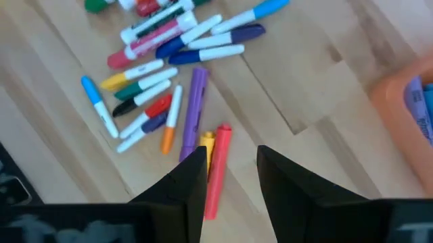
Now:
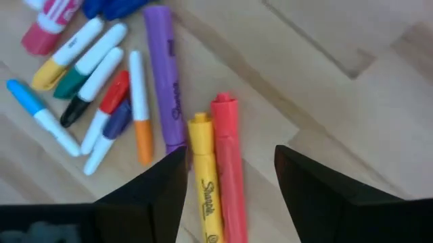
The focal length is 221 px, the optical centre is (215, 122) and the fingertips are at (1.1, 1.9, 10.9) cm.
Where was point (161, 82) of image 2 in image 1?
[192, 109]
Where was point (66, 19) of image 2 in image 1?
[142, 54]
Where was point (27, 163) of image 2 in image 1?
[69, 133]
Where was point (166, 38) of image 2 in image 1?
[202, 86]
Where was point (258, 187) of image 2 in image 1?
[230, 183]
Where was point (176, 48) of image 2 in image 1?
[205, 92]
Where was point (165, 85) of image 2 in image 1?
[194, 111]
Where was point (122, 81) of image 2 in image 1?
[166, 100]
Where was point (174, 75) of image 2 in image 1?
[200, 107]
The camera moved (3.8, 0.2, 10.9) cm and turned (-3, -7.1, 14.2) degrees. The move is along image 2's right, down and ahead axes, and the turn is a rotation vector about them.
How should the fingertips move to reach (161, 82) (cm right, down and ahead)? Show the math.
In image 1: (192, 109)
Lens distortion: small
With the camera's turn undone = (192, 109) rotated by (3, 7.1, -14.2) degrees = (215, 100)
Parallax in x = 215 - 161 = 54 px
Pixels from centre = 215 - 215 = 0 px
Depth = (focal length * move right - pixels from centre * move ahead) / parallax = (221 * 3.8 - 0 * 10.9) / 54 = (839.8 - 0) / 54 = 839.8 / 54 = 15.6 cm
Right of the camera = (x - centre x) * depth / focal length = (161 - 215) * 15.6 / 221 = -3.8 cm
Down from the camera = (y - centre y) * depth / focal length = (82 - 122) * 15.6 / 221 = -2.8 cm
From the fingertips = (right, down, depth) - fingertips = (-3.8, -2.8, 15.6) - (1.1, 1.9, 10.9) = (-4.9, -4.7, 4.7) cm
Between the fingers? no
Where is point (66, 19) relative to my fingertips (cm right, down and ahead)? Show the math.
In image 1: (142, 54)
Lens distortion: small
With the camera's turn undone = (142, 54) rotated by (3, 7.1, -14.2) degrees = (155, 60)
Parallax in x = 155 - 66 = 89 px
Pixels from centre = 155 - 215 = -60 px
Depth = (focal length * move right - pixels from centre * move ahead) / parallax = (221 * 3.8 - (-60) * 10.9) / 89 = (839.8 - (-654)) / 89 = 1493.8 / 89 = 16.8 cm
Right of the camera: about -11.6 cm
Down from the camera: about -7.9 cm
From the fingertips = (right, down, depth) - fingertips = (-11.6, -7.9, 16.8) - (1.1, 1.9, 10.9) = (-12.7, -9.8, 5.9) cm
Between the fingers? no
